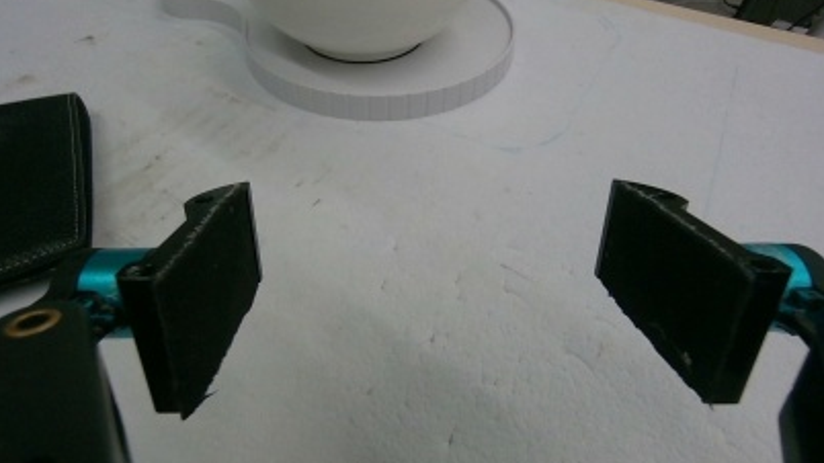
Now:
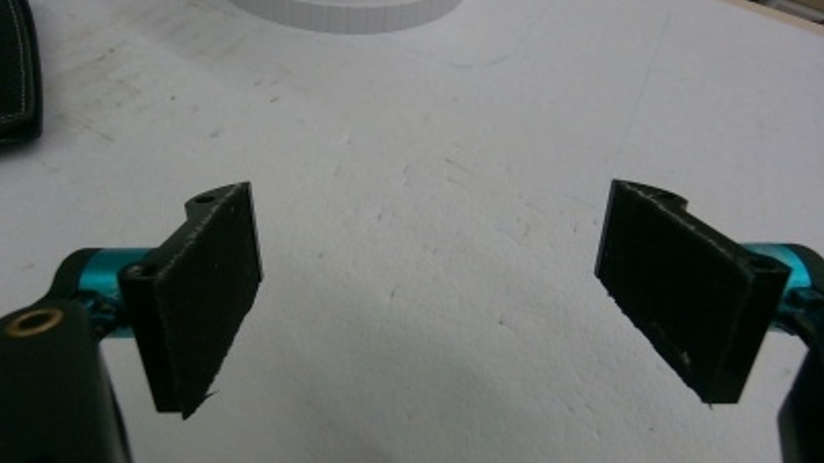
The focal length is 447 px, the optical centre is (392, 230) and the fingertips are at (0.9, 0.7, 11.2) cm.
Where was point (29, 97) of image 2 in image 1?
[82, 222]
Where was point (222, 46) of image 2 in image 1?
[263, 144]
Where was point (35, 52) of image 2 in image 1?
[87, 170]
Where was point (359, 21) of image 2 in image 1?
[401, 107]
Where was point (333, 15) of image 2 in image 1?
[374, 104]
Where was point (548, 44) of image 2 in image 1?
[603, 115]
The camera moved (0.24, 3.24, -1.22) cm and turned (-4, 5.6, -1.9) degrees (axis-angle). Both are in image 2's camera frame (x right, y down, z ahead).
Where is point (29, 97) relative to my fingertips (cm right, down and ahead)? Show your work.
Match in image 1: (82, 222)
Lens distortion: small
With the camera's turn undone = (82, 222) rotated by (4, -5.6, 1.9) degrees = (12, 177)
Disparity in y = 177 - 97 = 80 px
Pixels from centre = 177 - 230 = -53 px
Depth = (focal length · move down - pixels from centre · move ahead) / disparity = (447 · 3.24 - (-53) · (-1.22)) / 80 = (1448.28 - 64.66) / 80 = 1383.62 / 80 = 17.3 cm
Right of the camera ≈ -14.2 cm
Down from the camera ≈ -5.3 cm
From the fingertips = (right, down, depth) - fingertips = (-14.2, -5.3, 17.3) - (0.9, 0.7, 11.2) = (-15.1, -6.0, 6.1) cm
Would closing now pinch that exact spot? no
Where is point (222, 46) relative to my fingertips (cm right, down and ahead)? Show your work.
Match in image 1: (263, 144)
Lens distortion: small
With the camera's turn undone = (263, 144) rotated by (4, -5.6, 1.9) degrees = (215, 102)
Disparity in y = 102 - 46 = 56 px
Pixels from centre = 102 - 230 = -128 px
Depth = (focal length · move down - pixels from centre · move ahead) / disparity = (447 · 3.24 - (-128) · (-1.22)) / 56 = (1448.28 - 156.16) / 56 = 1292.12 / 56 = 23.1 cm
Right of the camera = (x - centre x) · depth / focal length = (222 - 392) · 23.1 / 447 = -8.8 cm
Down from the camera = (y - centre y) · depth / focal length = (46 - 230) · 23.1 / 447 = -9.5 cm
From the fingertips = (right, down, depth) - fingertips = (-8.8, -9.5, 23.1) - (0.9, 0.7, 11.2) = (-9.7, -10.2, 11.9) cm
Would closing now pinch that exact spot? no
